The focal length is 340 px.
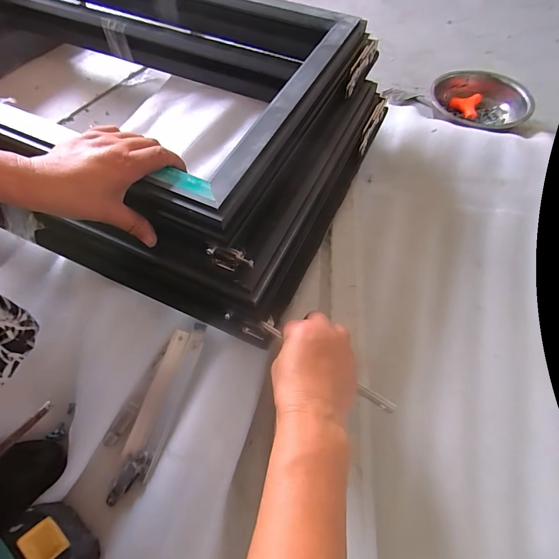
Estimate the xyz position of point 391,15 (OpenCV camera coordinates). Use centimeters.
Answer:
(28.7, -67.9, 87.4)

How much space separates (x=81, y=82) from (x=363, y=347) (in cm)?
83.6

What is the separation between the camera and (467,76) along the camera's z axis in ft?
2.228

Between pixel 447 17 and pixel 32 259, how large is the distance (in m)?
1.093

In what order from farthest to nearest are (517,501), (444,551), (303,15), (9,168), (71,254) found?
1. (303,15)
2. (71,254)
3. (517,501)
4. (444,551)
5. (9,168)

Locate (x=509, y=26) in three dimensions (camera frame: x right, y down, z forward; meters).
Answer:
(0.582, -0.640, 0.860)

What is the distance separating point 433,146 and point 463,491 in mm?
517

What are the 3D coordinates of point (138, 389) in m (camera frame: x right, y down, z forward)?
(-0.174, 0.136, 0.419)

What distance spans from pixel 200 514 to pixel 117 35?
79.1 centimetres

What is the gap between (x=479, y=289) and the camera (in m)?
0.500

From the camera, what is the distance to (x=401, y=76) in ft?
2.491

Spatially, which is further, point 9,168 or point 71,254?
point 71,254

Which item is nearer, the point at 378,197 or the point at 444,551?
the point at 444,551

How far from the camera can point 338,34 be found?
47.7cm

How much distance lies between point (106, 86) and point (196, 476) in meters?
0.805

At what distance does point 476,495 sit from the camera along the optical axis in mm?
363

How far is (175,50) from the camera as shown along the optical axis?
602 mm

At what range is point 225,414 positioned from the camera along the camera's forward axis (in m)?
0.372

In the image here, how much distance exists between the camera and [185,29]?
604 mm

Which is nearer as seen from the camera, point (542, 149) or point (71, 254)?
point (71, 254)

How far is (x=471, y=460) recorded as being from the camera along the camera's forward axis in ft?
1.244

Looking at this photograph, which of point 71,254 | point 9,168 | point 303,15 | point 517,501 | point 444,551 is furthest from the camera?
point 303,15

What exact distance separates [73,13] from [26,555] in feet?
2.847
